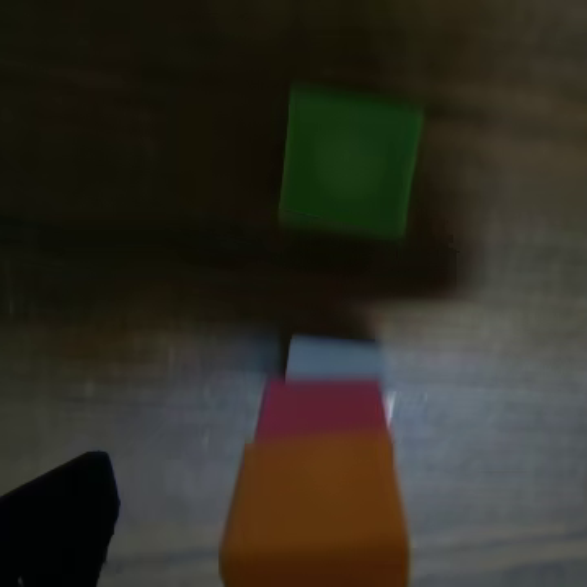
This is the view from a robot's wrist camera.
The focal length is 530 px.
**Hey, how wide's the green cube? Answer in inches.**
1.0 in

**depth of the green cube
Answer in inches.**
4.0 in

